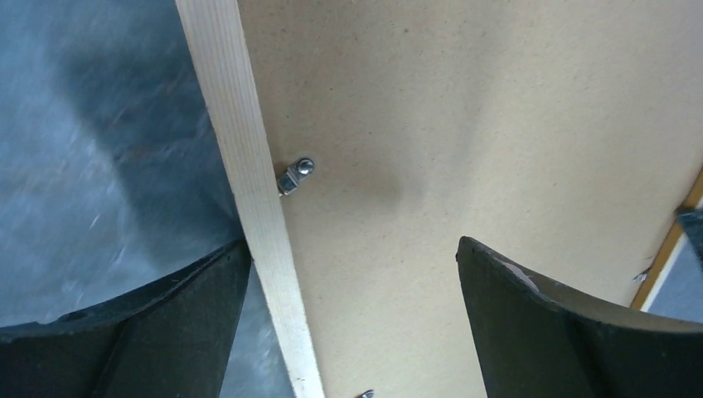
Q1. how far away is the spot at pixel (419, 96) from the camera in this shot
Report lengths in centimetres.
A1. Maybe 14.8 cm.

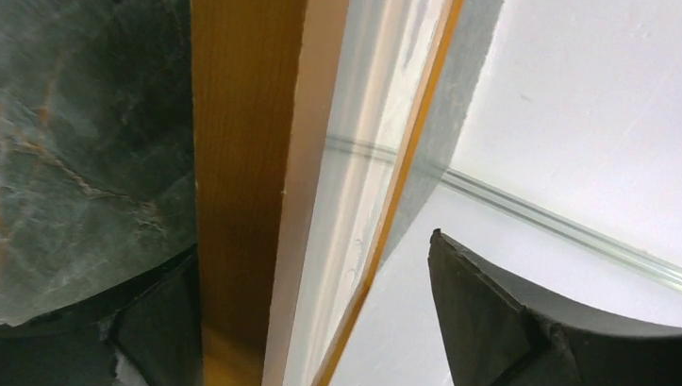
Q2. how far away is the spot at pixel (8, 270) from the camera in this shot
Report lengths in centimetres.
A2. Maybe 12.1 cm.

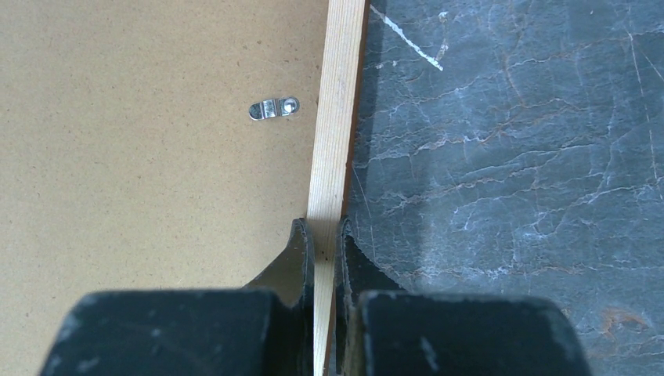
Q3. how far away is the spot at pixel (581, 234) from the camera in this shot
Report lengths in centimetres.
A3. Maybe 14.6 cm.

